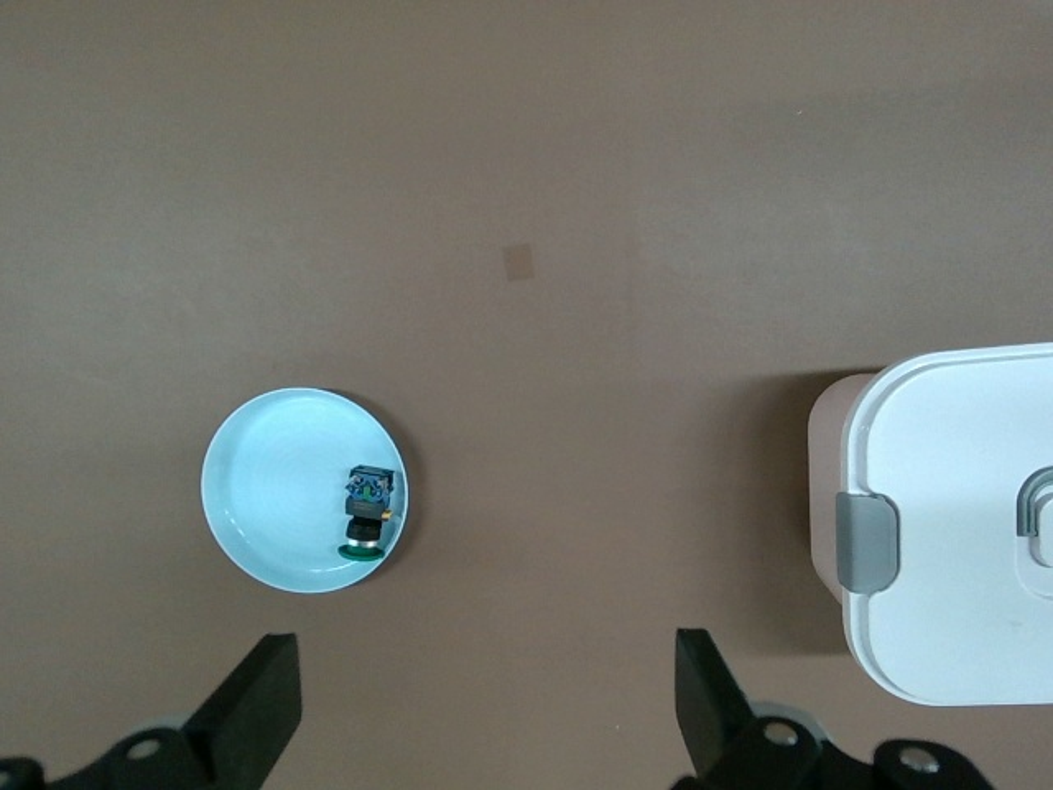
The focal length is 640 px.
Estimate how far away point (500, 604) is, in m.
0.577
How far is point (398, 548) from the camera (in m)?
0.576
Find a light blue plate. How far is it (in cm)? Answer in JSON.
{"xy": [283, 453], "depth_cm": 56.7}
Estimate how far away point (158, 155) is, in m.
0.552
